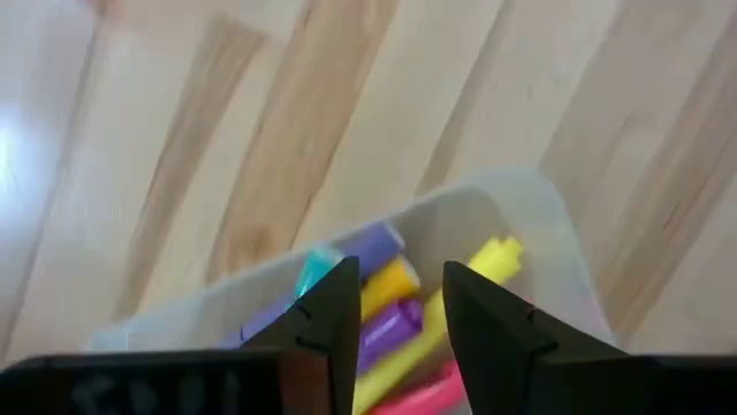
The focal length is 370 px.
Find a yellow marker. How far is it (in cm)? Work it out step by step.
Location: (393, 284)
Endpoints: (375, 273), (391, 301)
Size in the image = √((391 - 375)² + (301 - 273)²) = 32 px
Real size ≈ 1.5 cm
Distance = focal length · real size / size in the image = 370 · 1.5 / 32 = 17.3 cm
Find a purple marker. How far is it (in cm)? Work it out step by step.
Location: (395, 326)
Endpoints: (375, 318), (396, 348)
Size in the image = √((396 - 375)² + (348 - 318)²) = 37 px
Real size ≈ 1.7 cm
Distance = focal length · real size / size in the image = 370 · 1.7 / 37 = 17.0 cm
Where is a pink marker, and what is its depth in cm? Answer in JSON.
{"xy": [439, 397], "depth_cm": 17.6}
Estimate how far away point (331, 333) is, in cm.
6.4
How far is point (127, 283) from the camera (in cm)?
21.2
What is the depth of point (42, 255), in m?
0.216
